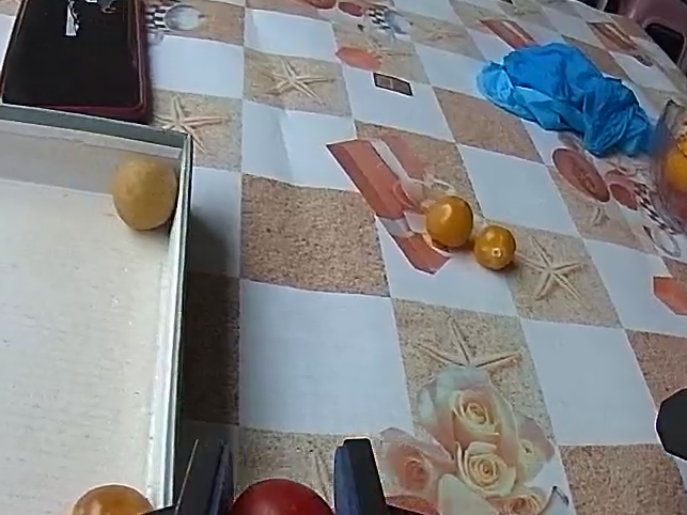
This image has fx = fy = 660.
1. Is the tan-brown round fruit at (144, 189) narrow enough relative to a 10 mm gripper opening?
no
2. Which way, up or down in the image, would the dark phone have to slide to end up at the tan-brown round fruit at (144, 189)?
down
